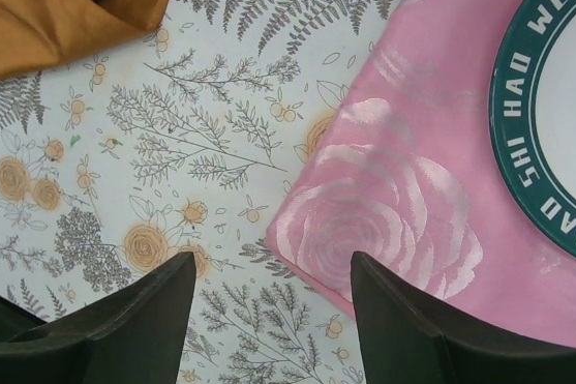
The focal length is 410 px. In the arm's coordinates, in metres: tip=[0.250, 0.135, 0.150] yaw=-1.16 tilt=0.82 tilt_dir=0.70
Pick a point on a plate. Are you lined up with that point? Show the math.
Plate: pixel (547, 99)
Where the gripper would land if lowered vertically: (328, 220)
Offset right in the picture: about 0.122 m
Offset up in the picture: about 0.072 m
Picture right, in the arm's axes = (cos(yaw), sin(yaw)) = (cos(-1.16), sin(-1.16)) = (0.399, -0.917)
Picture up, in the arm's axes = (-sin(yaw), cos(yaw)) = (0.917, 0.399)
Move = offset right * picture right + offset up * picture up = 0.122 * (0.399, -0.917) + 0.072 * (0.917, 0.399) = (0.115, -0.083) m
Target = tip + move = (0.250, 0.135) + (0.115, -0.083) = (0.365, 0.052) m
Length of the move = sqrt(0.115^2 + (-0.083)^2) = 0.142 m
Lined up (within 0.02 m)? 0.142 >= 0.02, so no
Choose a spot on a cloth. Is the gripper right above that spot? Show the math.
Cloth: pixel (21, 12)
Where the gripper would land if lowered vertically: (328, 220)
Offset right in the picture: about -0.229 m
Offset up in the picture: about 0.151 m
Picture right, in the arm's axes = (cos(yaw), sin(yaw)) = (cos(-1.16), sin(-1.16)) = (0.399, -0.917)
Picture up, in the arm's axes = (-sin(yaw), cos(yaw)) = (0.917, 0.399)
Move = offset right * picture right + offset up * picture up = -0.229 * (0.399, -0.917) + 0.151 * (0.917, 0.399) = (0.047, 0.270) m
Target = tip + move = (0.250, 0.135) + (0.047, 0.270) = (0.297, 0.405) m
Length of the move = sqrt(0.047^2 + 0.270^2) = 0.274 m
Lined up (within 0.02 m)? 0.274 >= 0.02, so no
